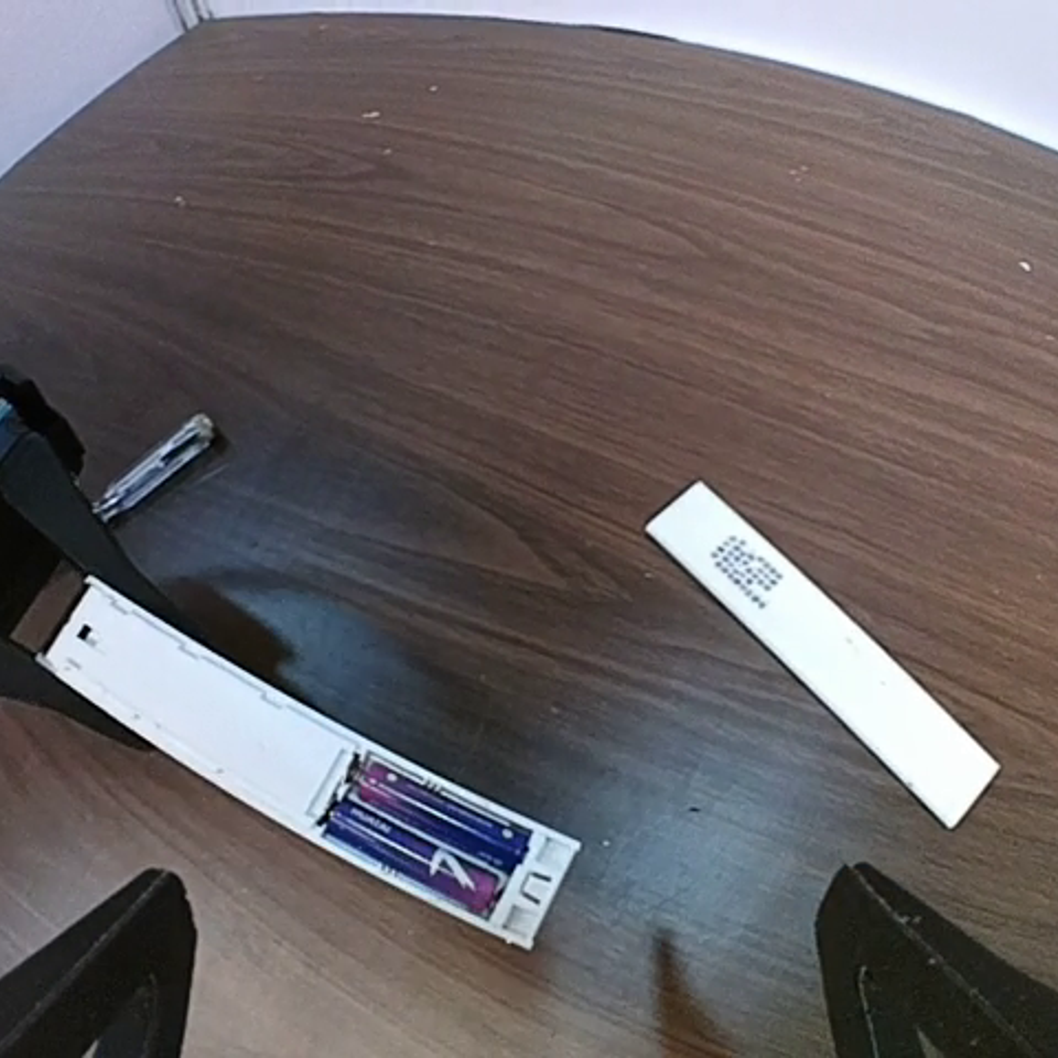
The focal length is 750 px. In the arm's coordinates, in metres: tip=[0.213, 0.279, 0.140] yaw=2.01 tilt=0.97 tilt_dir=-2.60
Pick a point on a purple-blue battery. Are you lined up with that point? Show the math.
Purple-blue battery: at (408, 854)
Where the gripper would land if it went straight down: (575, 928)
Error right in the picture ≈ -0.034 m
Error up in the picture ≈ 0.018 m
Picture right, in the arm's axes = (cos(yaw), sin(yaw)) = (cos(2.01), sin(2.01)) = (-0.425, 0.905)
Picture up, in the arm's axes = (-sin(yaw), cos(yaw)) = (-0.905, -0.425)
Move = error right * picture right + error up * picture up = -0.034 * (-0.425, 0.905) + 0.018 * (-0.905, -0.425) = (-0.002, -0.038) m
Goal = tip + move = (0.213, 0.279) + (-0.002, -0.038) = (0.211, 0.241) m
Length of the move = sqrt((-0.002)^2 + (-0.038)^2) = 0.038 m
Lined up (within 0.02 m)? 0.038 >= 0.02, so no
